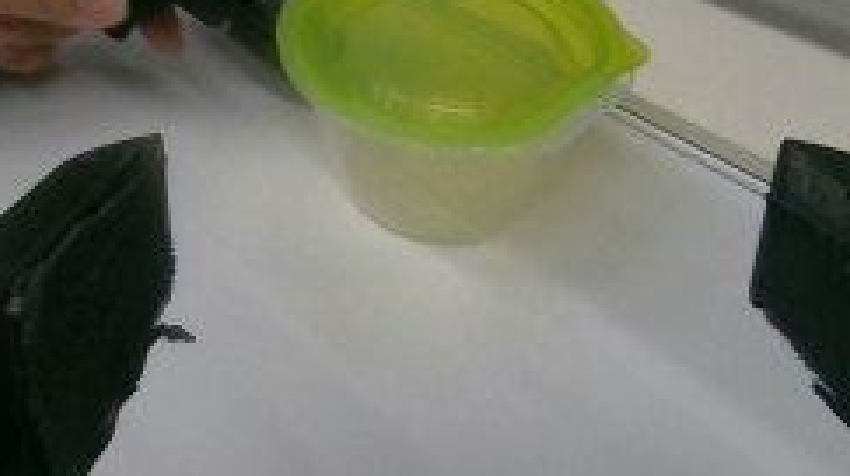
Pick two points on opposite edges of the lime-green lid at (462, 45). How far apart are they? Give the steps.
Actual span ≈ 10.8 cm
Endpoints: (281, 45), (641, 45)
Span in pixels = 641 - 281 = 360 px
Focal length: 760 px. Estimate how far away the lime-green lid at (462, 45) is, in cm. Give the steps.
Depth = focal length · actual span / span in pixels = 760 · 10.8 / 360 = 22.8 cm
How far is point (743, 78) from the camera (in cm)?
29.3
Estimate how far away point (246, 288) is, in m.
0.24
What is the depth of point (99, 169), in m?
0.09
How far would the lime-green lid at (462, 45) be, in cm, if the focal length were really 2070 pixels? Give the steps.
Depth = focal length · actual span / span in pixels = 2070 · 10.8 / 360 = 62.1 cm
